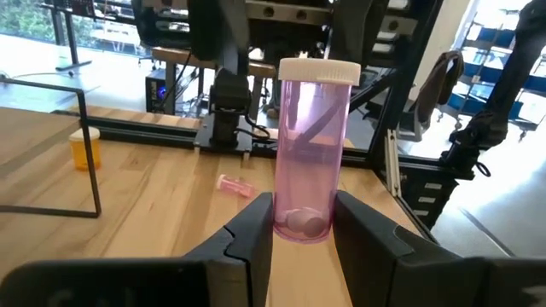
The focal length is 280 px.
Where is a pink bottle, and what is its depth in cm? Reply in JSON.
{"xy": [319, 79], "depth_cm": 8.5}
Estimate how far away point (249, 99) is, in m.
0.581
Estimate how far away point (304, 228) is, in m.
0.098
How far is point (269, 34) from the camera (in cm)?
18.6
